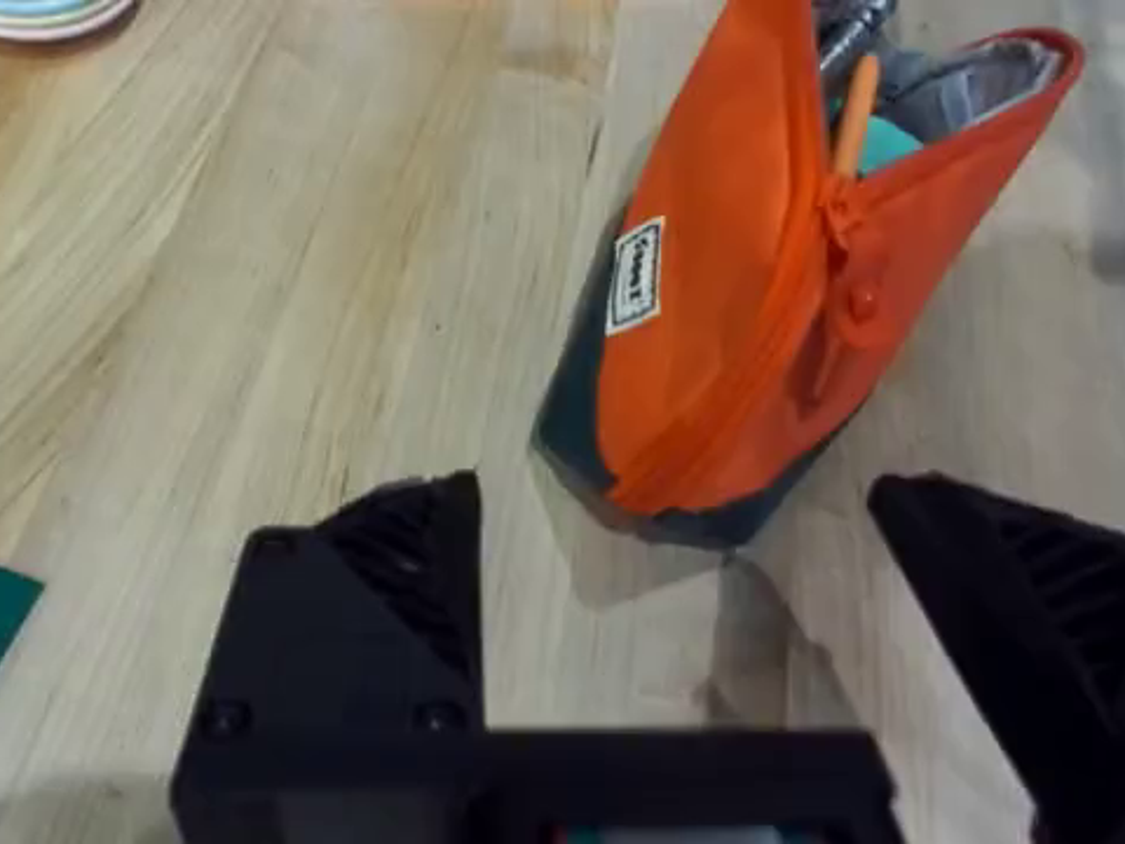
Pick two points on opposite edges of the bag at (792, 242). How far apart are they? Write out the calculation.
Real size ≈ 9.7 cm
Edges: (655, 151), (912, 322)
Size in pixels = √((912 - 655)² + (322 - 151)²) = 309 px
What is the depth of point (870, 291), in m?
0.22
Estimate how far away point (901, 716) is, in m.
0.26
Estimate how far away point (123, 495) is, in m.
0.25
